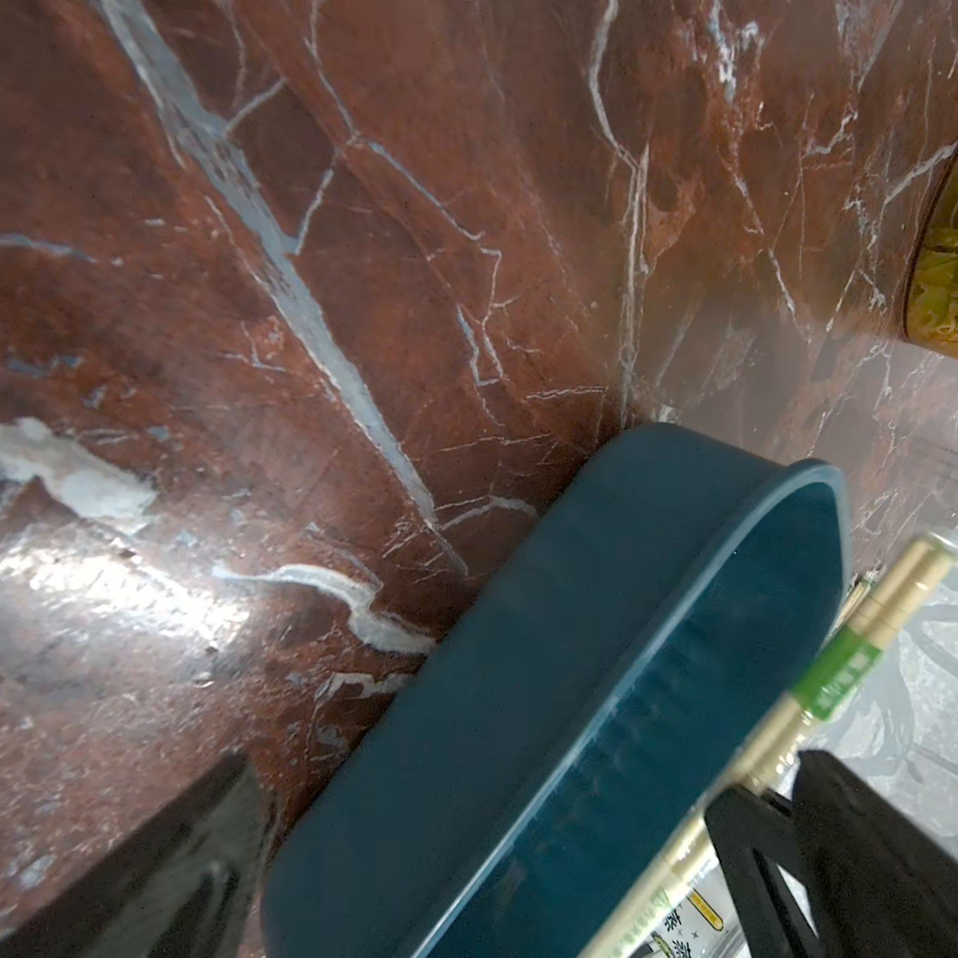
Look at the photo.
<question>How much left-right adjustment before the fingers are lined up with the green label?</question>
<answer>Right by 3.7 inches.</answer>
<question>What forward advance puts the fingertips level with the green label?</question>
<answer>2.2 inches.</answer>
